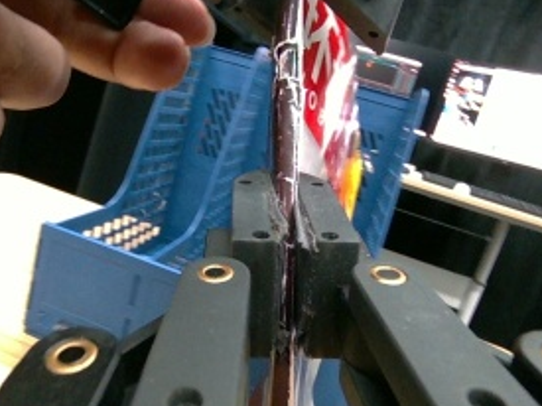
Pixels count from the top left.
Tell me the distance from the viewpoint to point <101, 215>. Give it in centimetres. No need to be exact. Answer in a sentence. Seen from the camera, point <101, 215> lies at a depth of 39 cm.
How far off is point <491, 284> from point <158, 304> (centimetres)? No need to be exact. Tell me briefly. Straight-line distance, point <158, 304> to point <491, 284>: 215 cm.
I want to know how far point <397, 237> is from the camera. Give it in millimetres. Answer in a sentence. In camera coordinates, point <397, 237> has a depth of 2082 mm.
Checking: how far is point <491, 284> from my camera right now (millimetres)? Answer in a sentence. Point <491, 284> has a depth from the camera of 2106 mm.
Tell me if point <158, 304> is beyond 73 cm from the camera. Nope
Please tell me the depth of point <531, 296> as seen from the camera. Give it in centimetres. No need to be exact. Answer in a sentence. Seen from the camera, point <531, 296> lies at a depth of 208 cm.
